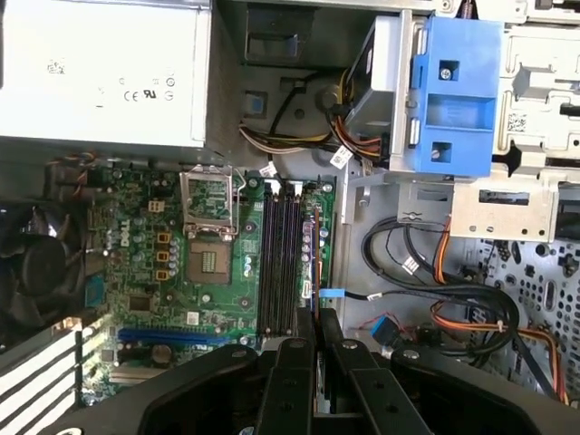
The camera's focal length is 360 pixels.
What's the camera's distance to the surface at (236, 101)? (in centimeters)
Roughly 30.7 centimeters.
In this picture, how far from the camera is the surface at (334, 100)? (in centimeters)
Roughly 35.0 centimeters.
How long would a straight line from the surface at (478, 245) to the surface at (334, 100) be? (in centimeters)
Roughly 20.5 centimeters.
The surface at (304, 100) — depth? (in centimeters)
Roughly 34.9 centimeters.
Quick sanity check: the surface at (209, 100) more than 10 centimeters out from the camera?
Yes.
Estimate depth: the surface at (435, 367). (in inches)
Roughly 4.0 inches.
